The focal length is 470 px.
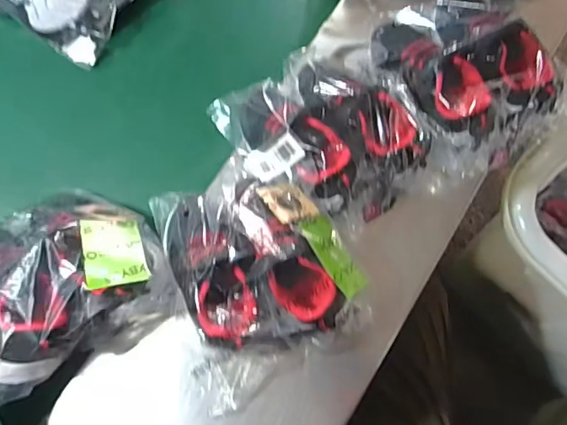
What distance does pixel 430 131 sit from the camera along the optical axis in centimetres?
45.0

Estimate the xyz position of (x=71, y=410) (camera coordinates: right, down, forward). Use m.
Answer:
(-0.200, 0.187, 0.465)

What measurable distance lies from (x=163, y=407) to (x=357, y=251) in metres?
0.240

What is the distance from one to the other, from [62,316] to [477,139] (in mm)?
418

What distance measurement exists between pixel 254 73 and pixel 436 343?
0.424 metres

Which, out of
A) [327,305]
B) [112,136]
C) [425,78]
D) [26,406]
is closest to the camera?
[327,305]

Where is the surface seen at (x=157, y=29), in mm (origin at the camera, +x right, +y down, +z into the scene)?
(-153, -226, 594)

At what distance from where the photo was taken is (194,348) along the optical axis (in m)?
0.465

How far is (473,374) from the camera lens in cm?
117.4

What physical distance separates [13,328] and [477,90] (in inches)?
18.24

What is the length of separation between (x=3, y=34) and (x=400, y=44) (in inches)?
19.33

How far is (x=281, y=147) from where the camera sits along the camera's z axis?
44.0cm

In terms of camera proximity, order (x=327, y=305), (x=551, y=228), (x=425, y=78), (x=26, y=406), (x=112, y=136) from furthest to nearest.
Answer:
(x=551, y=228), (x=112, y=136), (x=26, y=406), (x=425, y=78), (x=327, y=305)

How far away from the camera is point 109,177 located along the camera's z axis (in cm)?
57.2

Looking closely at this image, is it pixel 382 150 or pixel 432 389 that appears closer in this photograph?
pixel 382 150

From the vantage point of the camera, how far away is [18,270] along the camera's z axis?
1.403ft

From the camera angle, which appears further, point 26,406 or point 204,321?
point 26,406

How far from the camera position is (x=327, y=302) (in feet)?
1.312

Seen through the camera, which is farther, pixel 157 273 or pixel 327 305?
pixel 157 273

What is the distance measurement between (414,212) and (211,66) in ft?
0.971

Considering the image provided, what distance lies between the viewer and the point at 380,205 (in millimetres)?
464

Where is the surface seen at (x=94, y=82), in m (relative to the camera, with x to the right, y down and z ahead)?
(-0.226, -0.156, 0.588)

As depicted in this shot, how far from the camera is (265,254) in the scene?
0.395 m
